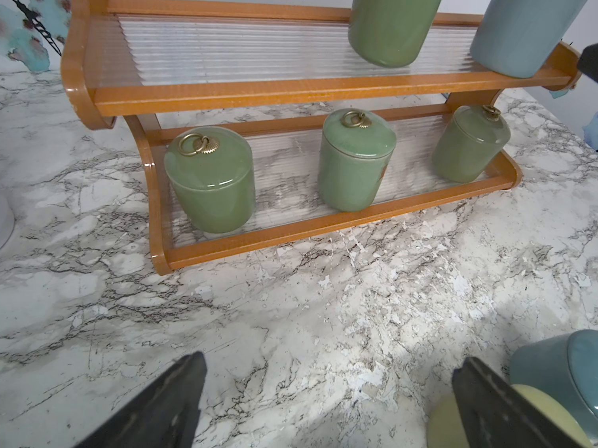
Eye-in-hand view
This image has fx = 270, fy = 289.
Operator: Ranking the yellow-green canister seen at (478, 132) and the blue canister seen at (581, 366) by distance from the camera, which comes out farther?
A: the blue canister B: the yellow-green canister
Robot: B
